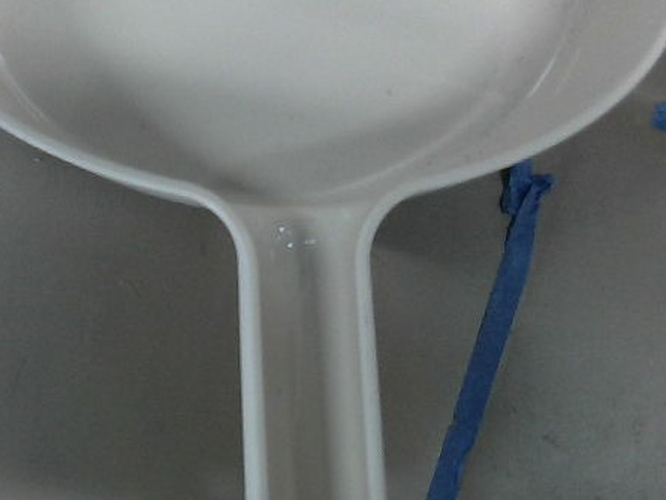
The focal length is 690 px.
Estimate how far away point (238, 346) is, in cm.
23.8
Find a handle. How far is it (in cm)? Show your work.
Pixel: (315, 490)
Edges: (246, 459), (382, 455)
Apparent size = sqrt((382 - 246)^2 + (459 - 455)^2) = 136 px
Physical size ≈ 2.9 cm
Distance from the camera = focal length * physical size / apparent size = 690 * 2.9 / 136 = 14.7 cm
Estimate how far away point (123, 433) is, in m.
0.240
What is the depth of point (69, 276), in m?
0.235
